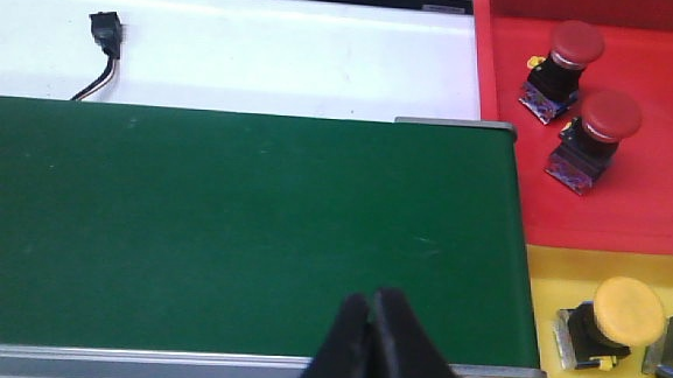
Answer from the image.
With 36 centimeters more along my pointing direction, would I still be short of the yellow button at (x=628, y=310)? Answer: no
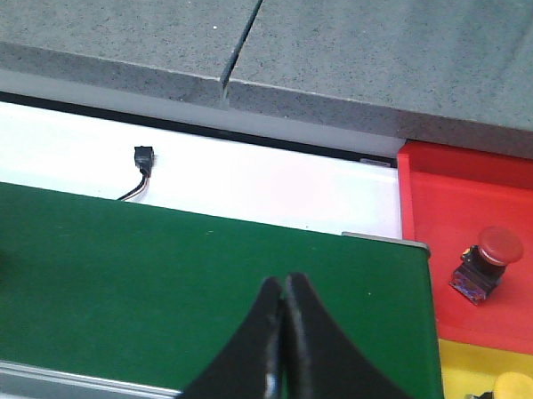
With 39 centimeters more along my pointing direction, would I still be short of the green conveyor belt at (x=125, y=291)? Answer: no
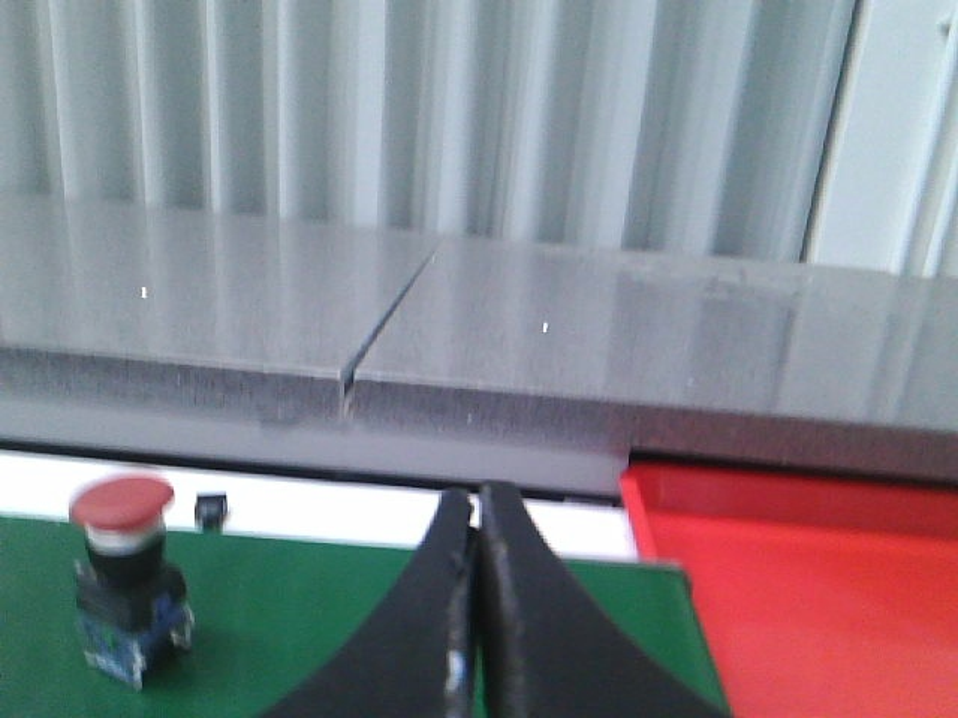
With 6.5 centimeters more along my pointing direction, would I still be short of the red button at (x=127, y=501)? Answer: yes
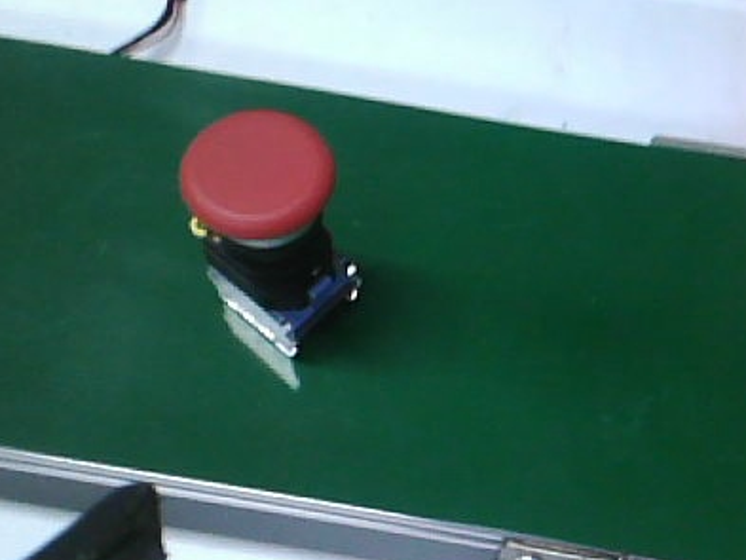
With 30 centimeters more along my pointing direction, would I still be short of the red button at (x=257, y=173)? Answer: no
